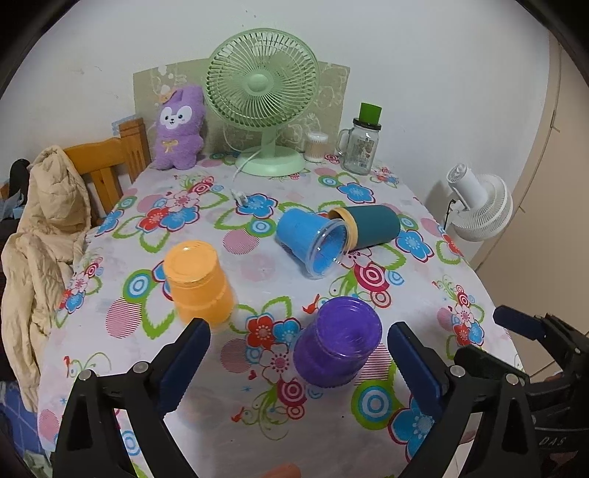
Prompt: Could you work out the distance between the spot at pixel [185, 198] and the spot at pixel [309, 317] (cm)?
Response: About 33.0 cm.

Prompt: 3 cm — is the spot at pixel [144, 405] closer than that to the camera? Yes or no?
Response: no

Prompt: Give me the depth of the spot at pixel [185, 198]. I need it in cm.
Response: Roughly 39.4 cm.

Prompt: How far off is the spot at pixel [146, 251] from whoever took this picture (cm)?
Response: That's 28.9 cm.

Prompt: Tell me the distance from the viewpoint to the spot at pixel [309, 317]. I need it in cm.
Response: I'd estimate 24.9 cm.

